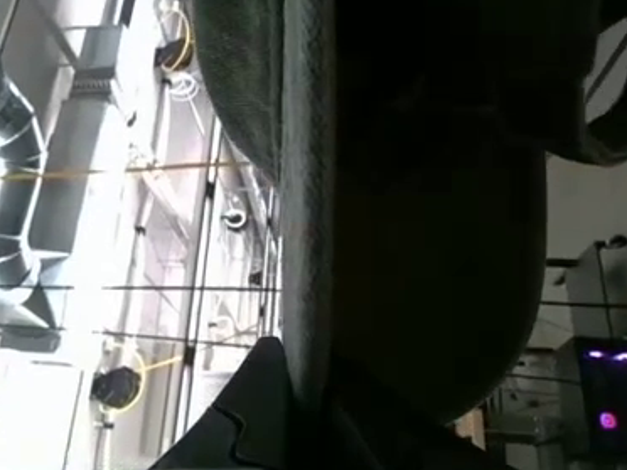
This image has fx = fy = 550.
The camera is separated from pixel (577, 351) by 2.26 m.
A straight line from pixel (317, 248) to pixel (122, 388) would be 2.98 m long.
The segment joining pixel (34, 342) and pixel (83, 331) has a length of 0.24 m.
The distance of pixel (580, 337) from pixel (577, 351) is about 0.06 m.
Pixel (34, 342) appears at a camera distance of 2.39 m.
